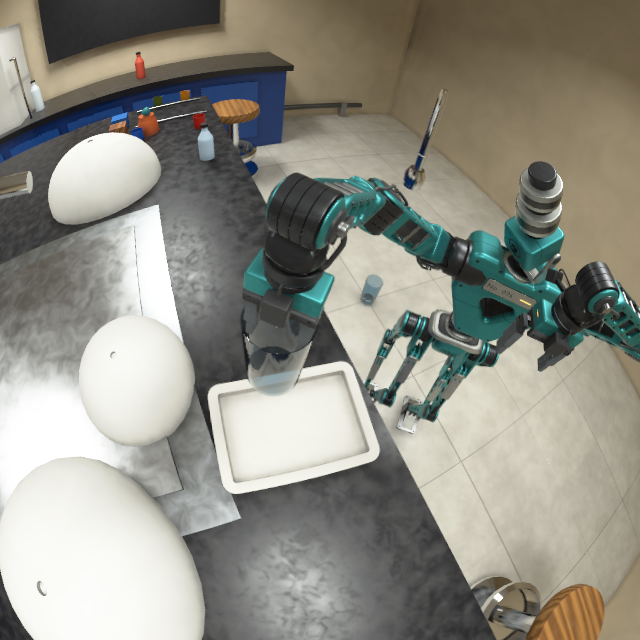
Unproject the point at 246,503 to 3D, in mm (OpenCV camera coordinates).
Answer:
(-161, 402, 619)

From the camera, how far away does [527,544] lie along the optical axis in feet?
4.385

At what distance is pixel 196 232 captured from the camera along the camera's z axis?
3.393ft

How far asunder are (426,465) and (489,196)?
121.52 inches

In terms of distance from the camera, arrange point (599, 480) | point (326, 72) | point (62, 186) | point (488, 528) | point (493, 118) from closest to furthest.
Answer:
1. point (62, 186)
2. point (488, 528)
3. point (599, 480)
4. point (493, 118)
5. point (326, 72)

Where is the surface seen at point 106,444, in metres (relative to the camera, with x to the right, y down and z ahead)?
(-0.507, 0.296, 0.614)

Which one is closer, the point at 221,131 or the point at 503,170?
the point at 221,131

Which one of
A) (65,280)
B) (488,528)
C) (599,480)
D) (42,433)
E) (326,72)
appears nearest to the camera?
(42,433)

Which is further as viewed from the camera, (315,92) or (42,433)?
(315,92)

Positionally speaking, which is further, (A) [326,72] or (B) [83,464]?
(A) [326,72]

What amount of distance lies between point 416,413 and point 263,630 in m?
1.255

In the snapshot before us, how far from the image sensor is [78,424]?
622 millimetres

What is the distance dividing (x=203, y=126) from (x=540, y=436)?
8.621 feet

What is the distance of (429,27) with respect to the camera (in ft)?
9.048

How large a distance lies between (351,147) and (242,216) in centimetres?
285.1

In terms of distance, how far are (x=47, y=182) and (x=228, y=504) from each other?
5.734 ft

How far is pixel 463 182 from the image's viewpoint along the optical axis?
10.857 feet

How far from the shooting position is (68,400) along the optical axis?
648 millimetres

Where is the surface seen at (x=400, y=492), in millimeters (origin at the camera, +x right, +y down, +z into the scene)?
(188, 404, 669)

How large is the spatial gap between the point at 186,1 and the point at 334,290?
10.704 feet

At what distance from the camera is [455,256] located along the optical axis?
28.64 inches

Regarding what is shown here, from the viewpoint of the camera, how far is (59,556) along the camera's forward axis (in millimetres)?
321

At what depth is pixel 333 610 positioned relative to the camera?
501 millimetres
